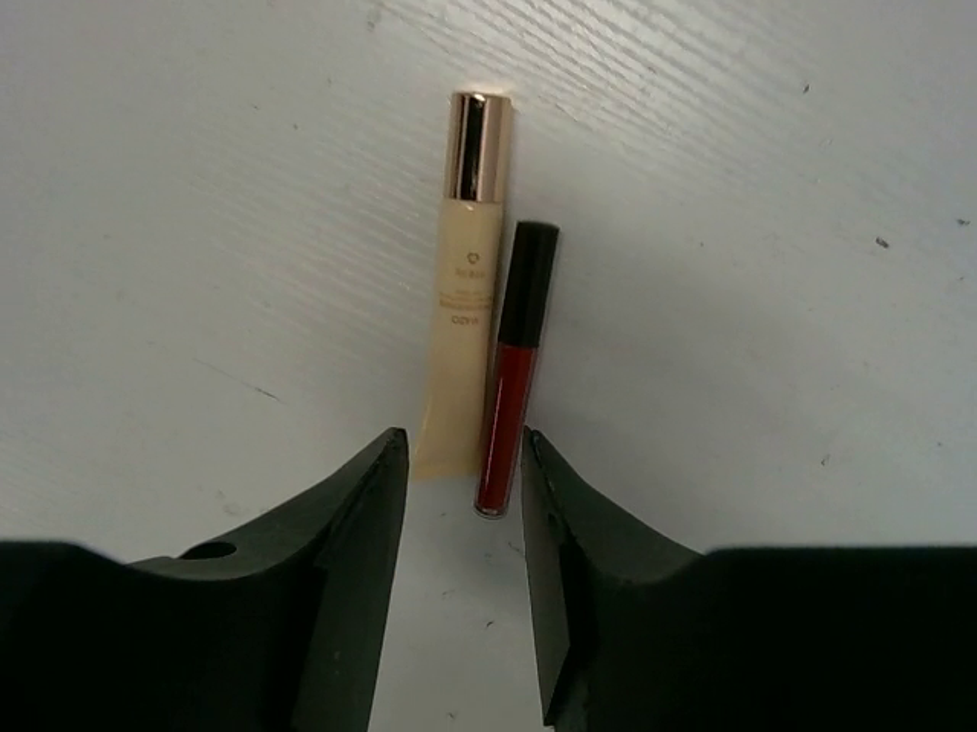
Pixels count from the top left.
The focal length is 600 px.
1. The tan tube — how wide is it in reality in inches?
0.7 inches
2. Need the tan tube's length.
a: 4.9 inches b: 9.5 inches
a
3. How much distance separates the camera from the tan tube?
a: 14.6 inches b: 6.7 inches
b
